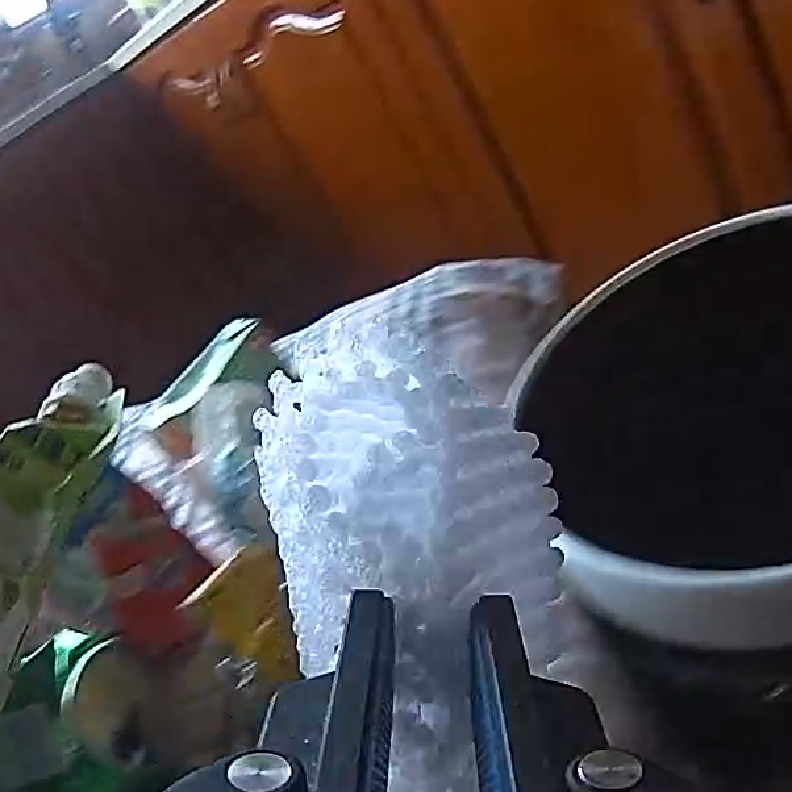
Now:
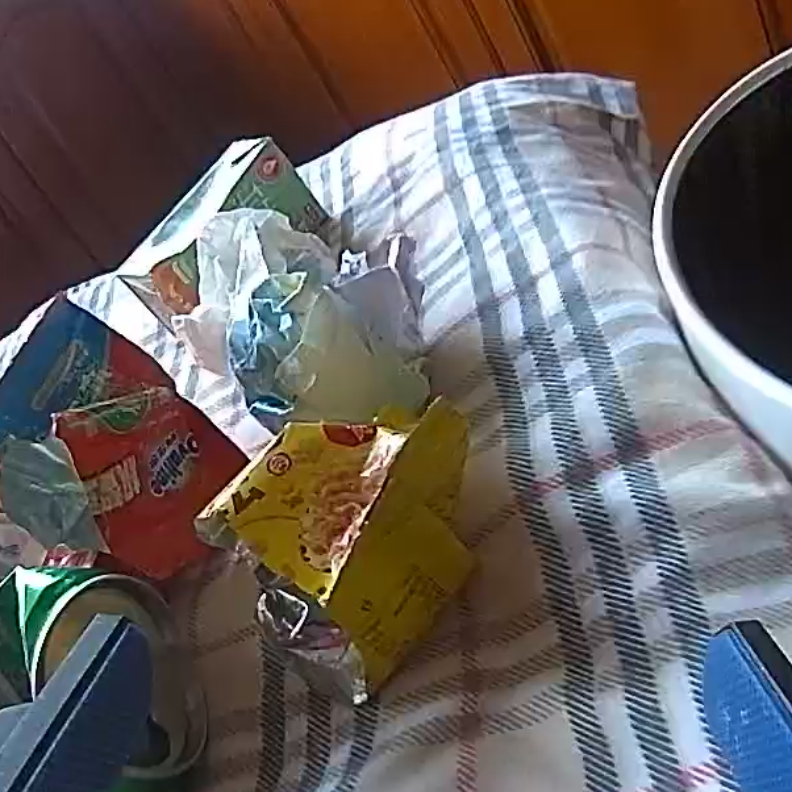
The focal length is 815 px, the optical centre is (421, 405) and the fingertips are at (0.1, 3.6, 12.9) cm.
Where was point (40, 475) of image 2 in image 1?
[75, 574]
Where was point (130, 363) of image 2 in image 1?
[142, 498]
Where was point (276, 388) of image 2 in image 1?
[245, 520]
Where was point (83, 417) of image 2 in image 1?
[109, 534]
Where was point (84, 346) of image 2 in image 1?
[111, 482]
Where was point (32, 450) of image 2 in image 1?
[70, 557]
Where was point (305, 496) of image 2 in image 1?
[254, 590]
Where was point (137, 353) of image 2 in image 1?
[145, 492]
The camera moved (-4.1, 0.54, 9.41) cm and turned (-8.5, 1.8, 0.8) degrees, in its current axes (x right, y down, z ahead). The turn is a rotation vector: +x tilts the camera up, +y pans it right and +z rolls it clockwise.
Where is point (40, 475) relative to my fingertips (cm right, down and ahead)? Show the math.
Match in image 1: (75, 574)
Lens distortion: too large to triangulate
Estimated depth ≈ 20.3 cm
Right of the camera ≈ -10.3 cm
Down from the camera ≈ 1.9 cm
Offset = (right, down, depth) - fingertips = (-10.3, 1.9, 20.3) - (0.1, 3.6, 12.9) = (-10.4, -1.7, 7.4) cm
Is that point where the fingertips would close? no
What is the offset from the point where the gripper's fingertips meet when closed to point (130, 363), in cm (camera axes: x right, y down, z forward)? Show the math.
Match in image 1: (142, 498)
Lens distortion: too large to triangulate
Estimated depth ≈ 23.6 cm
Right of the camera ≈ -8.8 cm
Down from the camera ≈ -1.3 cm
Offset = (right, down, depth) - fingertips = (-8.8, -1.3, 23.6) - (0.1, 3.6, 12.9) = (-8.9, -4.9, 10.7) cm
Is that point where the fingertips would close? no
